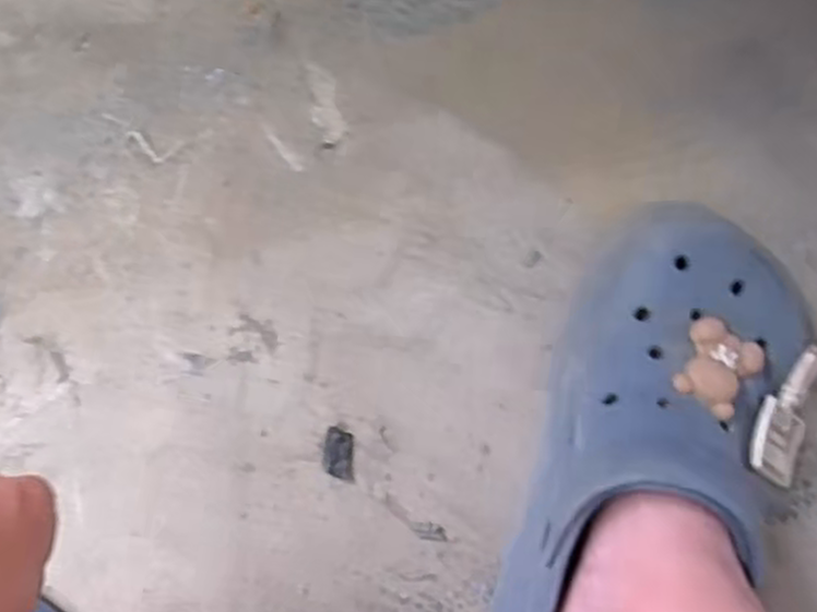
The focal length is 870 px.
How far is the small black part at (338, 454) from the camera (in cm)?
45.5
